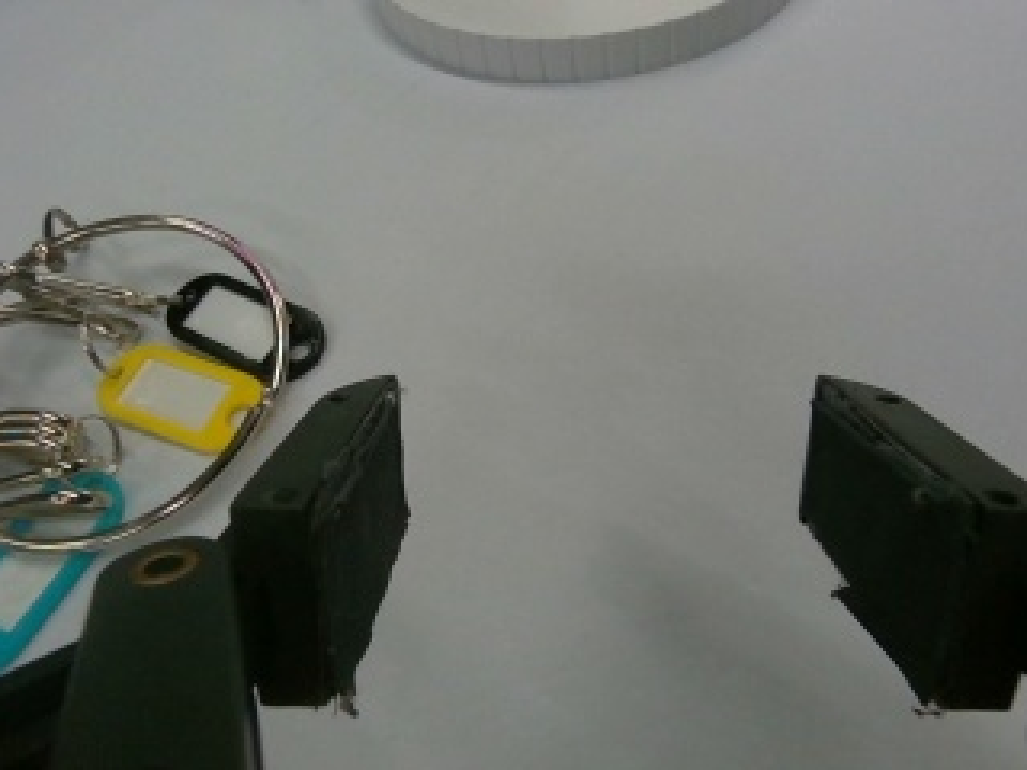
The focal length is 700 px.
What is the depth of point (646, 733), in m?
0.126
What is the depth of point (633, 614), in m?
0.137
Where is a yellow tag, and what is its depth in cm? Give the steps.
Location: (168, 393)
Endpoints: (163, 438), (193, 357)
Size in the image = sqrt((193 - 163)**2 + (438 - 357)**2) = 86 px
Real size ~ 2.2 cm
Distance from the camera = focal length * real size / size in the image = 700 * 2.2 / 86 = 17.9 cm
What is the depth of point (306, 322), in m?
0.181
